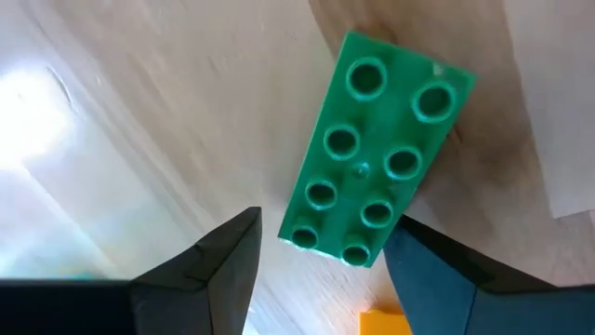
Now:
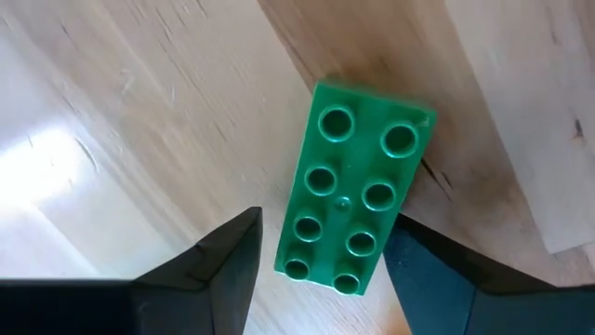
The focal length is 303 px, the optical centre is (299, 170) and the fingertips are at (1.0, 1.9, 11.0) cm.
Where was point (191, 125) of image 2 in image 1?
[180, 53]
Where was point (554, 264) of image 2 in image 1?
[556, 229]
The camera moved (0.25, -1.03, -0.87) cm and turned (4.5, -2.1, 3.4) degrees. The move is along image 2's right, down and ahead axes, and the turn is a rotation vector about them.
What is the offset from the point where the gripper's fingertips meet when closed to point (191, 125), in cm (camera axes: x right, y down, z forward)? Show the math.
In image 1: (180, 53)
Lens distortion: small
Without the rotation = (180, 53) rotated by (-4.5, 2.1, -3.4) degrees = (190, 88)
Shift in y = 88 - 125 = -37 px
Pixels from centre = 88 - 170 = -82 px
Depth = (focal length * move down - pixels from centre * move ahead) / shift = (303 * (-1.03) - (-82) * (-0.87)) / (-37) = (-312.09 - 71.34) / (-37) = -383.43 / (-37) = 10.4 cm
Right of the camera = (x - centre x) * depth / focal length = (191 - 299) * 10.4 / 303 = -3.7 cm
Down from the camera = (y - centre y) * depth / focal length = (125 - 170) * 10.4 / 303 = -1.5 cm
From the fingertips = (right, down, depth) - fingertips = (-3.7, -1.5, 10.4) - (1.0, 1.9, 11.0) = (-4.7, -3.4, -0.6) cm
Between the fingers? no
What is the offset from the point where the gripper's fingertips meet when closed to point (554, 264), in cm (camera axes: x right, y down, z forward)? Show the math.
In image 1: (556, 229)
Lens distortion: small
Without the rotation = (556, 229) rotated by (-4.5, 2.1, -3.4) degrees = (584, 240)
Shift in x = 584 - 554 = 30 px
Pixels from centre = 584 - 299 = 285 px
Depth = (focal length * move right - pixels from centre * move ahead) / shift = (303 * 0.25 - 285 * (-0.87)) / 30 = (75.75 - (-247.95)) / 30 = 323.7 / 30 = 10.8 cm
Right of the camera = (x - centre x) * depth / focal length = (554 - 299) * 10.8 / 303 = 9.1 cm
Down from the camera = (y - centre y) * depth / focal length = (264 - 170) * 10.8 / 303 = 3.4 cm
From the fingertips = (right, down, depth) - fingertips = (9.1, 3.4, 10.8) - (1.0, 1.9, 11.0) = (8.1, 1.5, -0.2) cm
Between the fingers? no
